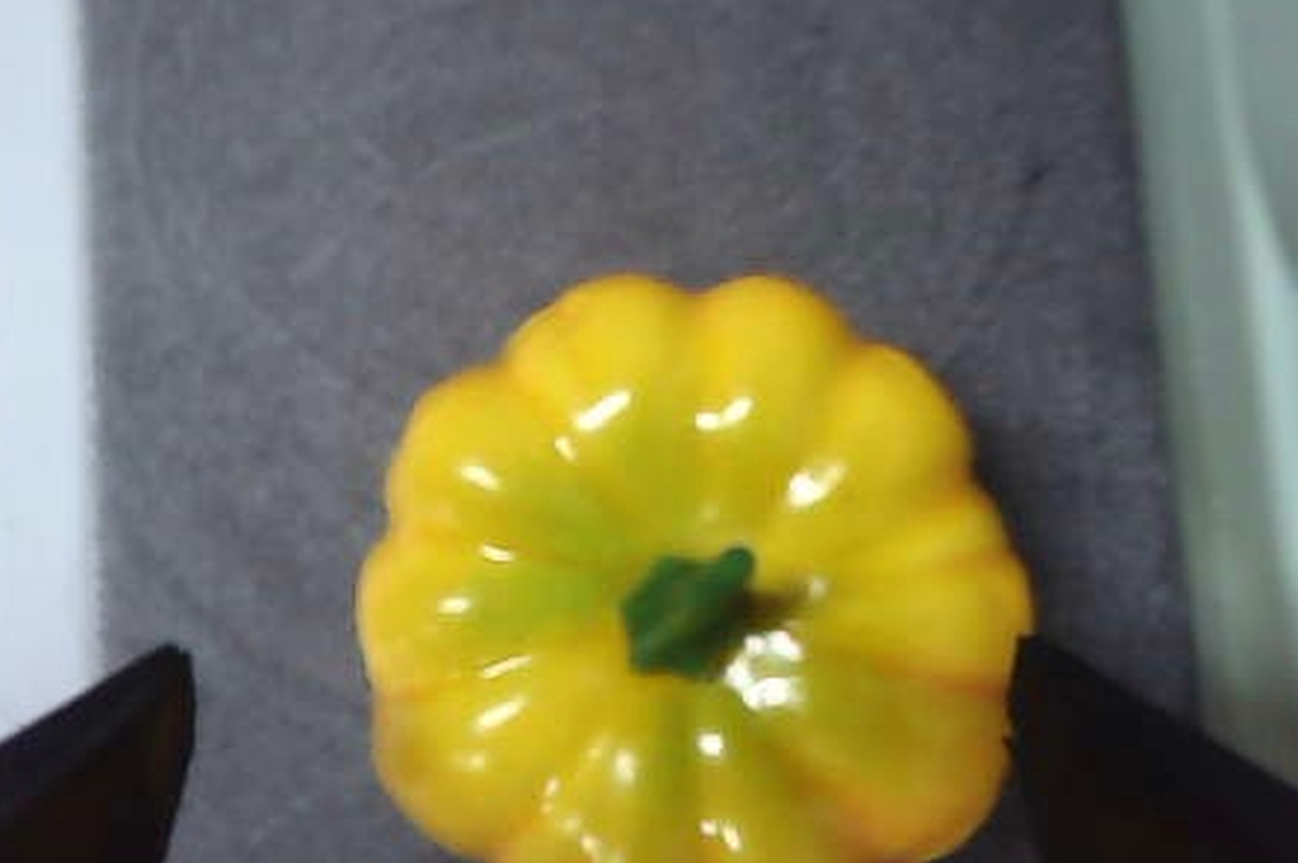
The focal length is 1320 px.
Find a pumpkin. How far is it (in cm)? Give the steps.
Position in the image: (814, 521)
Edge pixels: (356, 619), (1032, 619)
Apparent size = 1032 - 356 = 676 px
Real size ~ 7.5 cm
Depth = focal length * real size / apparent size = 1320 * 7.5 / 676 = 14.6 cm
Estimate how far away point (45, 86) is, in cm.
20.2
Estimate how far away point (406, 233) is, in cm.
19.9
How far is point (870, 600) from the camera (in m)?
0.142
